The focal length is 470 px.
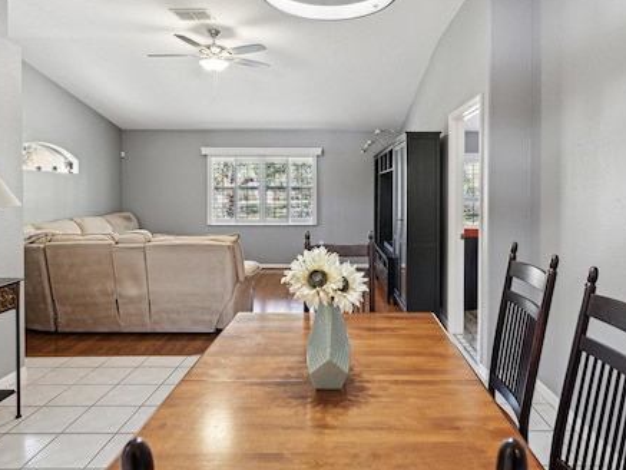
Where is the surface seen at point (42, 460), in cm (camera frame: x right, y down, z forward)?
(-135, 112, 256)

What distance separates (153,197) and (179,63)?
3.52 meters

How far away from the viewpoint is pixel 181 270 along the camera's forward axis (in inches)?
176

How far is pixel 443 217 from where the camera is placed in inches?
177

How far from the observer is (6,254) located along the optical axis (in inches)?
136

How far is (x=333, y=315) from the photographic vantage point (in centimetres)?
136

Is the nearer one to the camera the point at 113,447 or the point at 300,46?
the point at 113,447

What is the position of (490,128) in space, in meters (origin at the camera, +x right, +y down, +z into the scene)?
(1.17, -0.70, 2.95)

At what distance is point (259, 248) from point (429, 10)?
5.67 metres

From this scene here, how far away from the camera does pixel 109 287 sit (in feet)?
15.0

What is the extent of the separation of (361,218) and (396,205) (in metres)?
3.18

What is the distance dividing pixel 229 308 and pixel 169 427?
338 centimetres

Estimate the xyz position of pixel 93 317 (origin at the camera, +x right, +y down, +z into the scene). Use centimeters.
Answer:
(-205, 76, 466)

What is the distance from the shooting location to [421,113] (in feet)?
18.7

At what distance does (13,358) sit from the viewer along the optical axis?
11.6ft

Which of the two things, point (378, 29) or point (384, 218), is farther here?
point (384, 218)

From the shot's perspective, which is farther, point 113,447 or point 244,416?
point 113,447

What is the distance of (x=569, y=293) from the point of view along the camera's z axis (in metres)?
2.53

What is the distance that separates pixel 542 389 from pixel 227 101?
5.68m

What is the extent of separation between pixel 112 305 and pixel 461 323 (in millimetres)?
3258

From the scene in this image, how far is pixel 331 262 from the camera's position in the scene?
1.34 meters

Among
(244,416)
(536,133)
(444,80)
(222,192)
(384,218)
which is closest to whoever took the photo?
(244,416)

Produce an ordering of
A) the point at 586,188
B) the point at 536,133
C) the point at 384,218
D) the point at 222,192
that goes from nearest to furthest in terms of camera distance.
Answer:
the point at 586,188 → the point at 536,133 → the point at 384,218 → the point at 222,192
